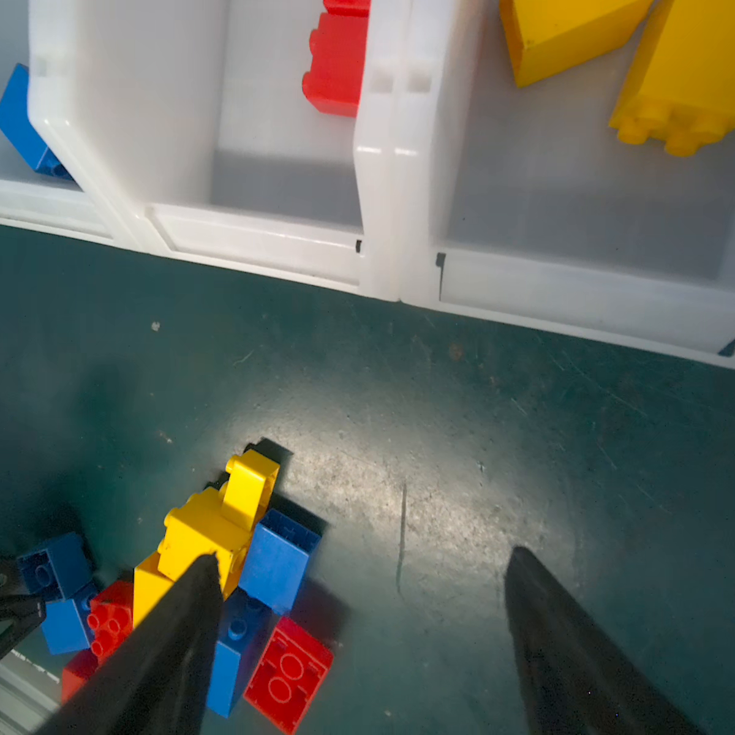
Input: Is the width of the blue brick near (283,544) too great for fingers that open to 7.5 cm?
Output: no
Input: how far and which way, in camera directions (left/right, up/down, forward/back), is the blue brick near (283,544) from the small yellow brick near (201,534)? [cm]
Output: 4.0 cm to the right, 0.7 cm down, 0.4 cm forward
